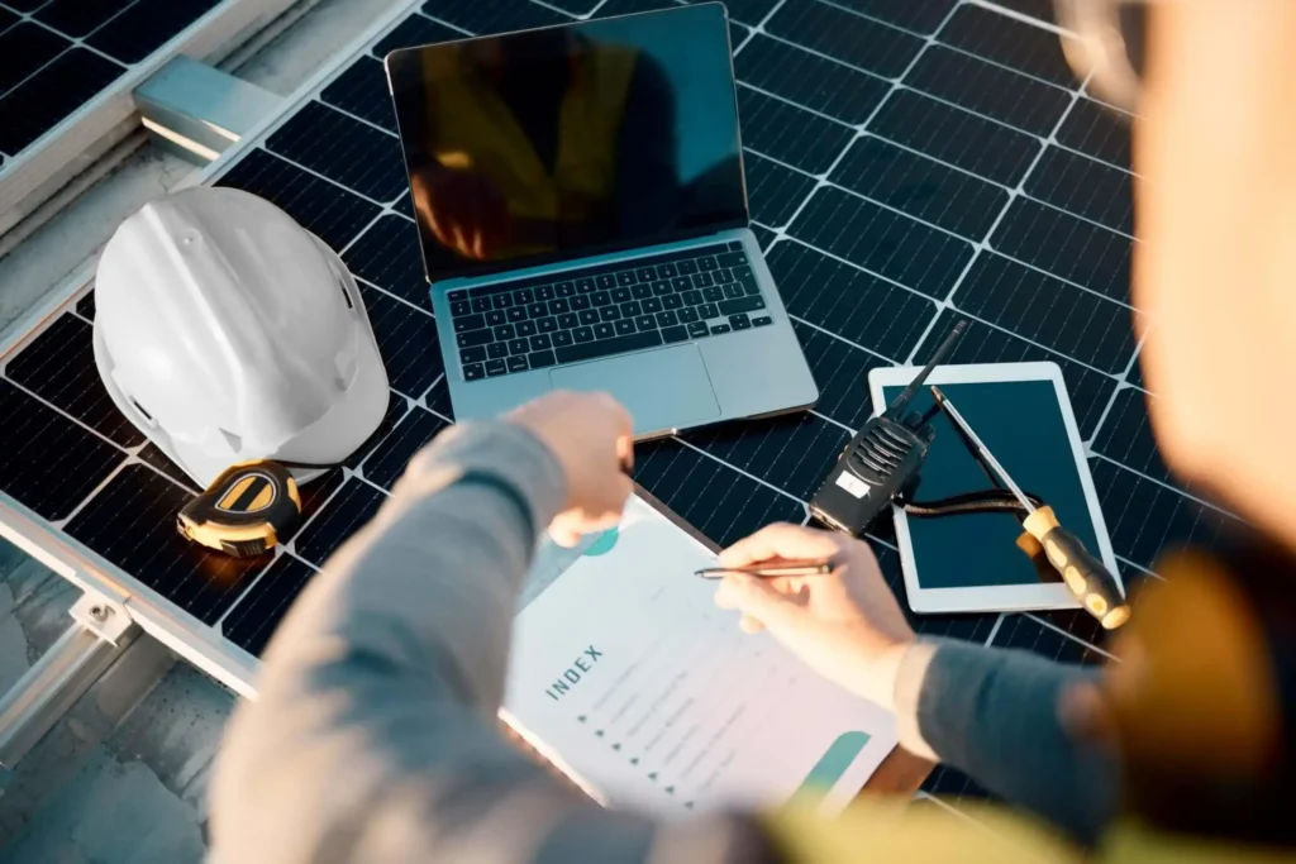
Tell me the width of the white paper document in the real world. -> 20.0 centimeters
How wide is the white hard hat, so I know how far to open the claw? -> 19.9 centimeters
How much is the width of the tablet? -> 16.8 centimeters
